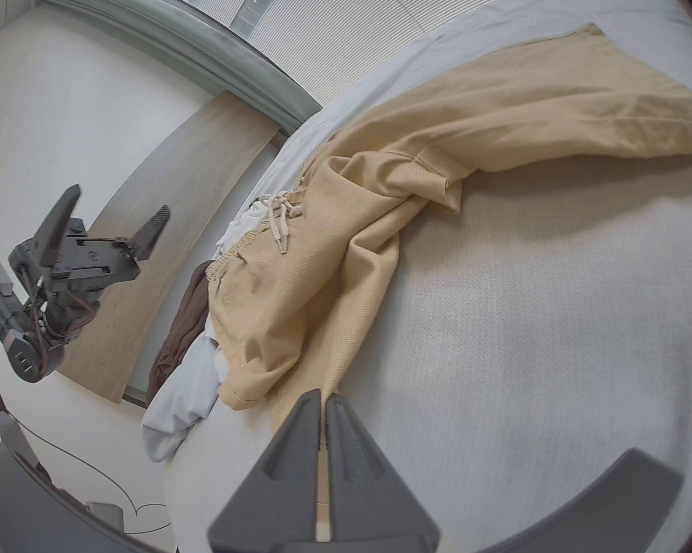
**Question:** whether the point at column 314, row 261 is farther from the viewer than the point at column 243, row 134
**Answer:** no

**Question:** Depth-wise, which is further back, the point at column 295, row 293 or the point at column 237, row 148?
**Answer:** the point at column 237, row 148

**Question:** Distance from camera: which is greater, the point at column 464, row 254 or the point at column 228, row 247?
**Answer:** the point at column 228, row 247

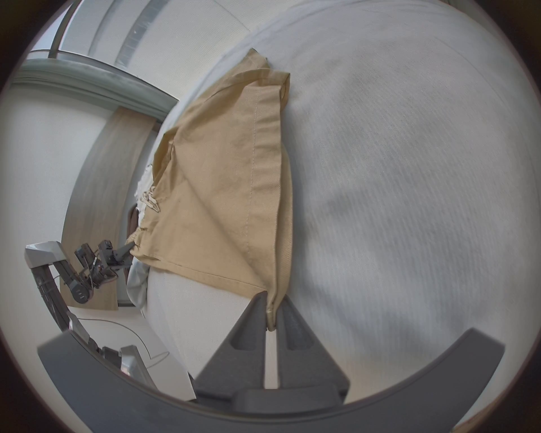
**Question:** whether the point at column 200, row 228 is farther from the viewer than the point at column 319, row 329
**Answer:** yes

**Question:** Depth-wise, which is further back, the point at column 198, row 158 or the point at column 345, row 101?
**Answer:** the point at column 198, row 158

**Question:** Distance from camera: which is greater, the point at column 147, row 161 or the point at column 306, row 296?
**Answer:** the point at column 147, row 161

